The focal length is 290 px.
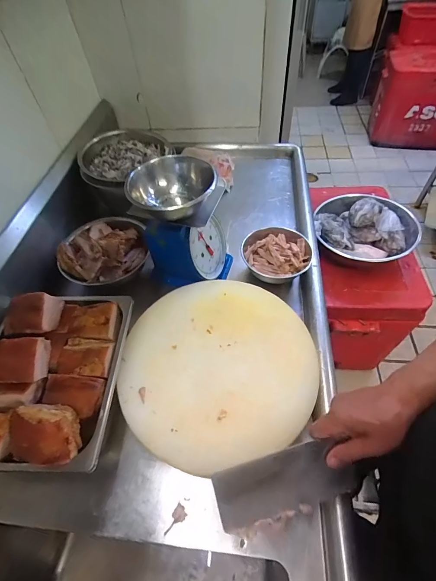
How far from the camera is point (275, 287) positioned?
747 mm

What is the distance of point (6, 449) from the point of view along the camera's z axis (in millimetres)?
447

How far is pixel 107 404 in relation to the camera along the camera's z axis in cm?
48.5

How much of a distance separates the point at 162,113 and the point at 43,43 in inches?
14.84

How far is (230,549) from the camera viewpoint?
17.47 inches

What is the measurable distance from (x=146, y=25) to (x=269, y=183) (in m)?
0.57

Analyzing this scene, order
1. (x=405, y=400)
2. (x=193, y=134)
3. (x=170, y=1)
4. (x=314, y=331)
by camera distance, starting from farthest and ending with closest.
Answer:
1. (x=193, y=134)
2. (x=170, y=1)
3. (x=314, y=331)
4. (x=405, y=400)

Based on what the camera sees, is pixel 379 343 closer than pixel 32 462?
No

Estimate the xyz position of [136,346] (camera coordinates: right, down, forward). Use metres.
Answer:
(-0.157, 0.108, 0.567)

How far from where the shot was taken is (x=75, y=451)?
1.488 ft

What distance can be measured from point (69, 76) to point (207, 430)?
109.7 centimetres

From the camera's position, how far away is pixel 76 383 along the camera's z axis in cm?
50.2

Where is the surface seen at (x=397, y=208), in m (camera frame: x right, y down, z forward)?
(0.667, -0.305, 1.092)

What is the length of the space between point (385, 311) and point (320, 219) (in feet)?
1.30

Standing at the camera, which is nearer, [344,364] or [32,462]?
[32,462]

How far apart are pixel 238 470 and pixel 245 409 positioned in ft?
0.35

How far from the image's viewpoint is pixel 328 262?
108.8cm

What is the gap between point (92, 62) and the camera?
90.3cm

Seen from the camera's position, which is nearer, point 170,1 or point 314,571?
point 314,571

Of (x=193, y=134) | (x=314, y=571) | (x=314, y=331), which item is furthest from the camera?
(x=193, y=134)

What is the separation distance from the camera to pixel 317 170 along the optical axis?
2514 mm

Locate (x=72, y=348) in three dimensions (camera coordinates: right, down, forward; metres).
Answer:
(-0.272, 0.108, 0.547)

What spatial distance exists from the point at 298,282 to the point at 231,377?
1.048 ft
